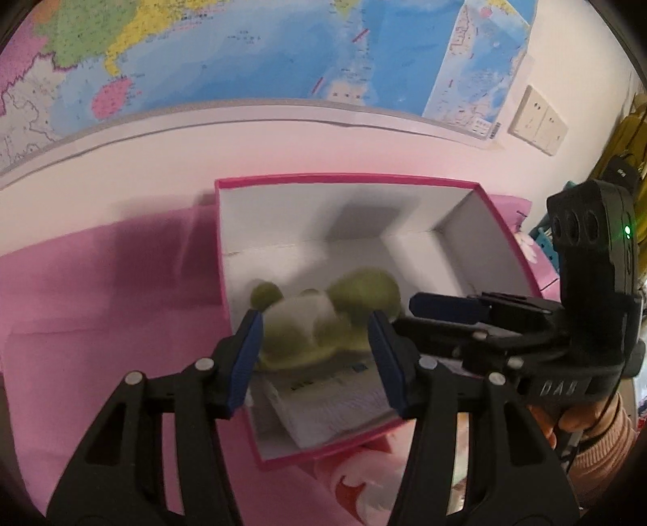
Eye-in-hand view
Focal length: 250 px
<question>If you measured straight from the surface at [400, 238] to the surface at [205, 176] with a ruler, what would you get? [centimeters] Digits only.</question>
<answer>22.8</answer>
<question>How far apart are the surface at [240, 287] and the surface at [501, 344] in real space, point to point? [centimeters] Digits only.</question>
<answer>20.2</answer>
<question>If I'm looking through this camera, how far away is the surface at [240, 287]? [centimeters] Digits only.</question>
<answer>21.8</answer>
